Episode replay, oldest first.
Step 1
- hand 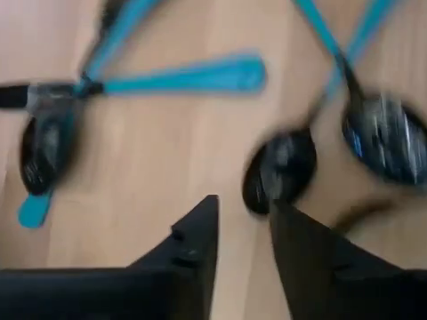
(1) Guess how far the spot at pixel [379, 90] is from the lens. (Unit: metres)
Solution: 0.141 m
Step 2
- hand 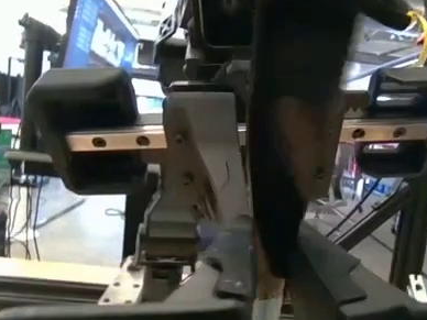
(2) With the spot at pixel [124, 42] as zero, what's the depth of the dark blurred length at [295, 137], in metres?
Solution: -1.341 m
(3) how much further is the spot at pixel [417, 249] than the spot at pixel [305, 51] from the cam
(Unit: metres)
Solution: 0.417 m
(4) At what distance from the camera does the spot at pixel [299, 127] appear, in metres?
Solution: 0.082 m
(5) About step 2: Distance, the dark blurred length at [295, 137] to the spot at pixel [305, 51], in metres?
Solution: 0.020 m
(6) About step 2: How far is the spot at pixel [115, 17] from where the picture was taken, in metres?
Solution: 1.266 m
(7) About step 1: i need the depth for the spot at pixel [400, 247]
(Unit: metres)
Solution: 0.136 m
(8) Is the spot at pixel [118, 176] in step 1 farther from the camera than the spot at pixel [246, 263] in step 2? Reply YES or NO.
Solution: YES
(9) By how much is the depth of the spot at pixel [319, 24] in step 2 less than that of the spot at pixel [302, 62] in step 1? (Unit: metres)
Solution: 0.080 m
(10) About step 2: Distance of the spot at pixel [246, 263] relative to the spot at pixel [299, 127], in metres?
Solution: 0.033 m
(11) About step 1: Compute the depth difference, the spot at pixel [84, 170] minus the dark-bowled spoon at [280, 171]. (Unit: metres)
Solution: 0.049 m
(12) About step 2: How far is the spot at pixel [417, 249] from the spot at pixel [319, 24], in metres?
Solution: 0.528 m
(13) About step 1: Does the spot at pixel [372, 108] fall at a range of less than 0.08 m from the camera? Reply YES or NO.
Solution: NO
